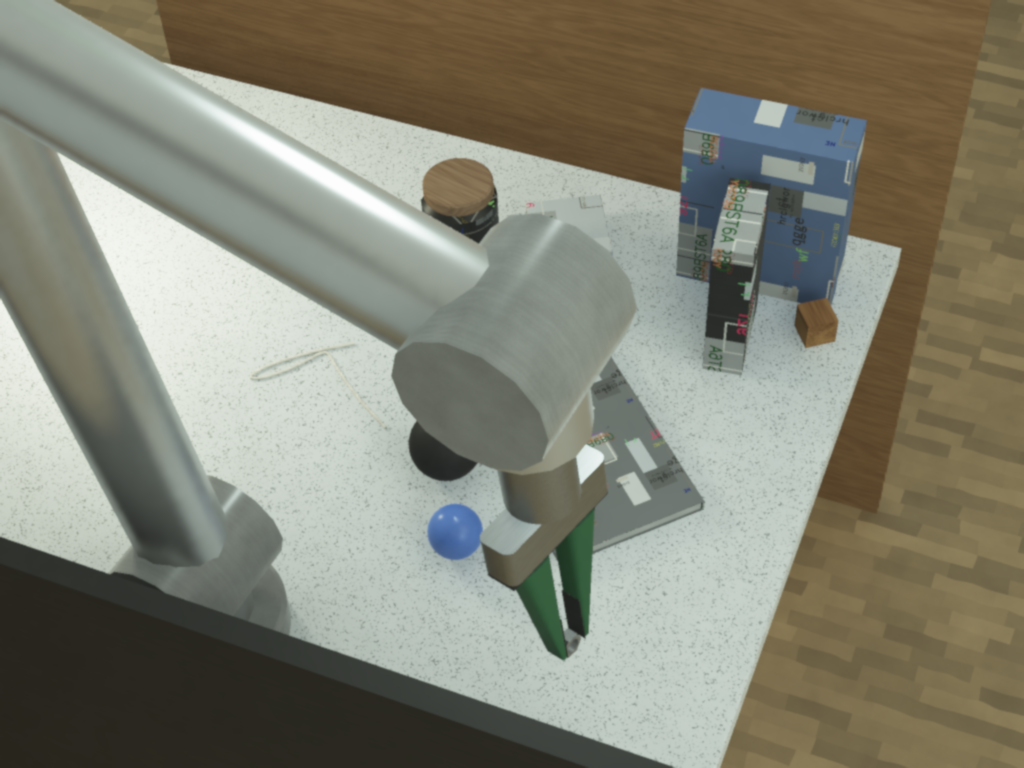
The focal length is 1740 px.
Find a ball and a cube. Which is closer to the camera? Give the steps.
Ball: at (454, 531), depth ≈ 147.7 cm
Cube: at (816, 322), depth ≈ 163.0 cm
Depths: 147.7 < 163.0
Answer: ball
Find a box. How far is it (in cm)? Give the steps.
Pixel: (735, 275)
Edges: (724, 371), (745, 180)
Span in the image = √((745 − 724)² + (371 − 180)²) = 192 px
Physical span ≈ 18.3 cm
Depth = focal length × physical span ÷ span in the image = 1740 × 18.3 ÷ 192 = 165.8 cm
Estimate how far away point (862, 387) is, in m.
2.347
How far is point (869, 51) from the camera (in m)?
1.928
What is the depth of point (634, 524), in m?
1.513
